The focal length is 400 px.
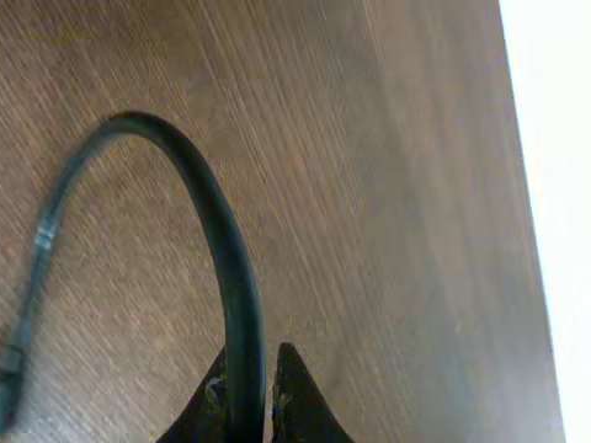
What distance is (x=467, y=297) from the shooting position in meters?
0.331

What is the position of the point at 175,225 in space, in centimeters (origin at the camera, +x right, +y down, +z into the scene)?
(-5.2, 0.2, 17.0)

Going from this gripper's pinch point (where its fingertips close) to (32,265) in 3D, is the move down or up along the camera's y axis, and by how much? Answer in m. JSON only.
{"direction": "up", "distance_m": 0.018}

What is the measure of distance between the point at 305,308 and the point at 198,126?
113 mm

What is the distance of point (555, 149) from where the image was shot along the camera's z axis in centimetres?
33.9

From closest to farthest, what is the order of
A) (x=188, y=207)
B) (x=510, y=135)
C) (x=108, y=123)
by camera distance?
(x=108, y=123)
(x=188, y=207)
(x=510, y=135)

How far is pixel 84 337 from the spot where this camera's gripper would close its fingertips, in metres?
0.095

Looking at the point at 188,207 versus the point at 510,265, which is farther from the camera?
the point at 510,265

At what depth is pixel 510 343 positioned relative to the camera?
1.281 ft

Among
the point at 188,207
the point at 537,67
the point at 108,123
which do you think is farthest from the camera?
the point at 537,67

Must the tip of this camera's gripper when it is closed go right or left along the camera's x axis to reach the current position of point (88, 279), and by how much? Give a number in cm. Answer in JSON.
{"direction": "left", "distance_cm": 7.3}

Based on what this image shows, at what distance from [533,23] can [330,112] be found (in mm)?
191

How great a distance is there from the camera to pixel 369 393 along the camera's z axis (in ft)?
0.871

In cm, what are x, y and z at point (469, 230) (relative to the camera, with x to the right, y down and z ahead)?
(13.5, 0.7, 32.2)

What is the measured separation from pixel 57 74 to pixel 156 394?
13.6 centimetres

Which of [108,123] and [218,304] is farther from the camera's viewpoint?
[218,304]

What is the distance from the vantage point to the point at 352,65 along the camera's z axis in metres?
0.226

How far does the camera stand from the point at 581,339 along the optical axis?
42.8cm

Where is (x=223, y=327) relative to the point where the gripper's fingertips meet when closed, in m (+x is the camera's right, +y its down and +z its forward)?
(-0.027, 0.017, 0.095)

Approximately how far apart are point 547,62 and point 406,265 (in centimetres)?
18.7

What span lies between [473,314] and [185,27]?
305 millimetres

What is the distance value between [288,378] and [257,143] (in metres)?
0.137

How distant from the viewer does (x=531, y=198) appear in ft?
1.249

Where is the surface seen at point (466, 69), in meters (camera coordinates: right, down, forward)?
(0.123, -0.110, 0.297)

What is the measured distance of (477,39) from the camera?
0.302m

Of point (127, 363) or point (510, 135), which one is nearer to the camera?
point (127, 363)

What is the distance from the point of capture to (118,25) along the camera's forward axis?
148 millimetres
